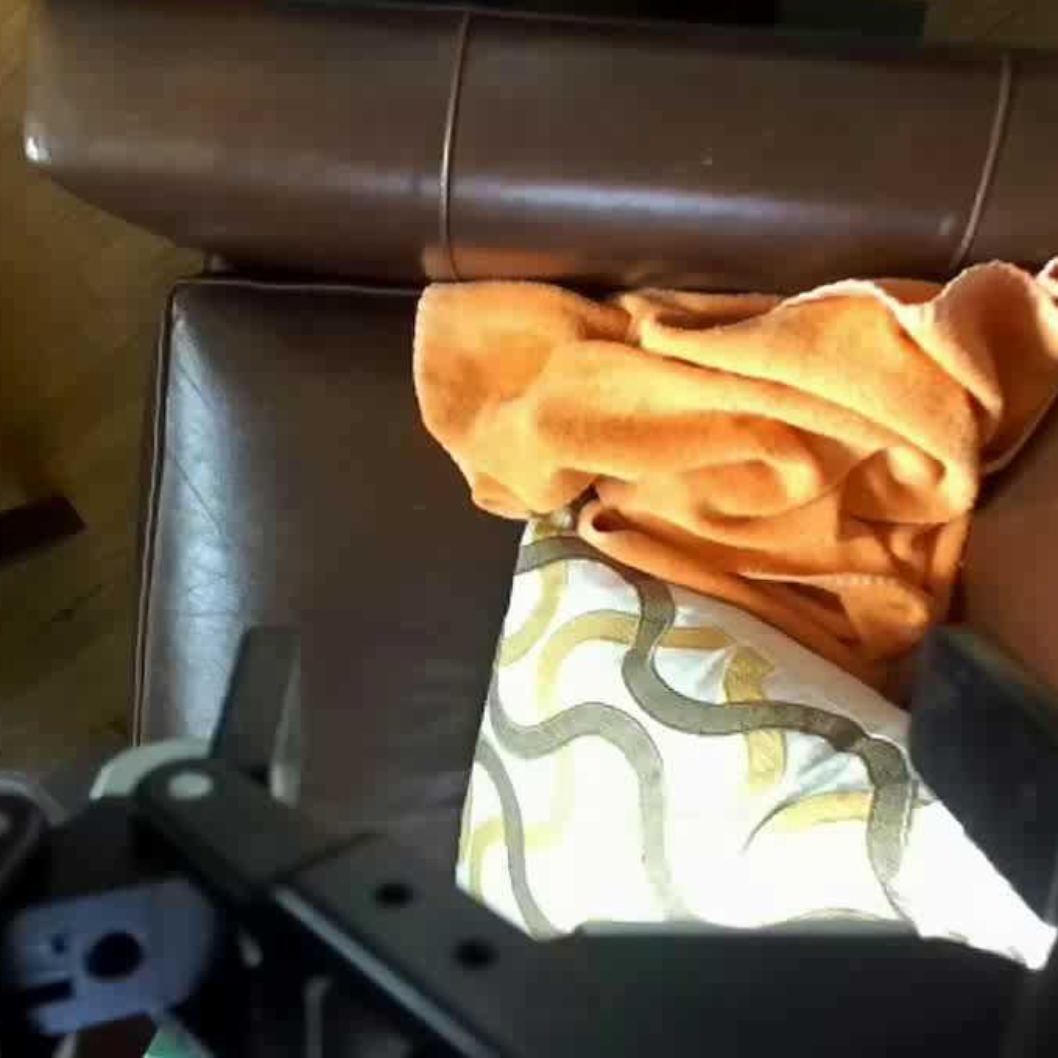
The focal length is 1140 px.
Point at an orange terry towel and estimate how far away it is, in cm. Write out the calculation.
Location: (773, 432)
Opposite edges: (784, 300), (804, 642)
Size in the image = √((804 − 784)² + (642 − 300)²) = 343 px
Physical size ≈ 20.2 cm
Depth = focal length × physical size / size in the image = 1140 × 20.2 / 343 = 67.1 cm
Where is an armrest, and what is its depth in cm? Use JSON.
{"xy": [331, 139], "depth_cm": 61.6}
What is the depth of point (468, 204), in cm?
62.8
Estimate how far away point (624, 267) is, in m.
0.674
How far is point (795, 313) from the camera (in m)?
0.623
